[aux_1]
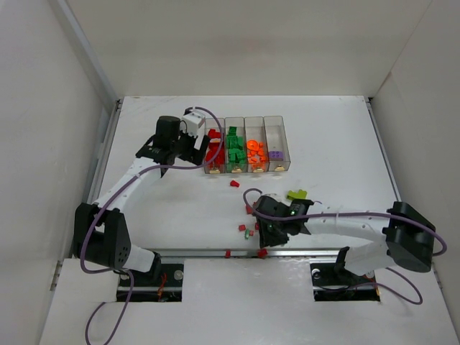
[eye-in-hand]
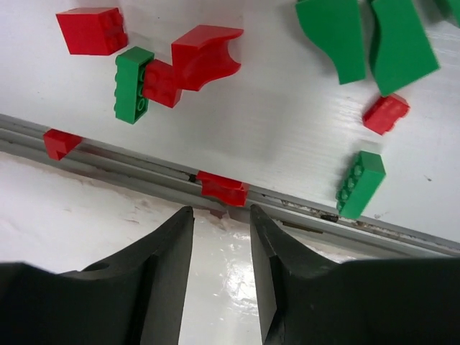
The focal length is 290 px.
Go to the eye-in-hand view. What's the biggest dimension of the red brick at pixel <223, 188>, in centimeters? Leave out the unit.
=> 3.0
